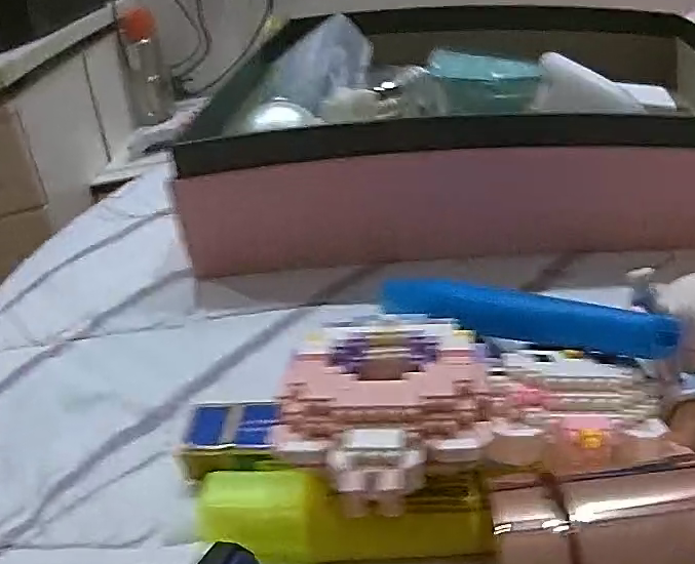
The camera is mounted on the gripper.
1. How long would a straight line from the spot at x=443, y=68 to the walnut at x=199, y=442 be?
There isn't a walnut in this view.
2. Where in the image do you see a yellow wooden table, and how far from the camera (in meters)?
I don't see a yellow wooden table.
